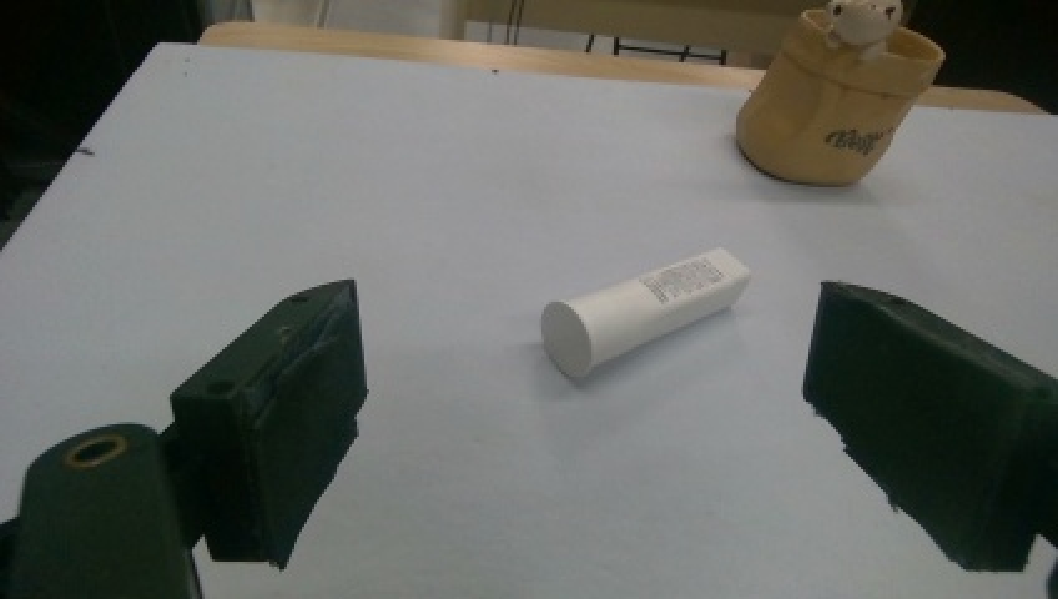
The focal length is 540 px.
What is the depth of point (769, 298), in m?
0.240
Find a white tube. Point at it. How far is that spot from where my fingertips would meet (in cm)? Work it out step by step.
Where the fingertips would meet: pixel (576, 308), depth ≈ 11.2 cm
White tube: pixel (647, 310), depth ≈ 19.0 cm
Forward = object depth − fingertip depth = 19.0 − 11.2 = 7.8 cm
Right of the fingertips ≈ 3.2 cm
Down from the fingertips ≈ 0.2 cm
Total distance = √(forward² + right² + down²) = √(7.8² + 3.2² + 0.2²) = 8.4 cm
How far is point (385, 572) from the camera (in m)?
0.133
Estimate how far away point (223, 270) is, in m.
0.196
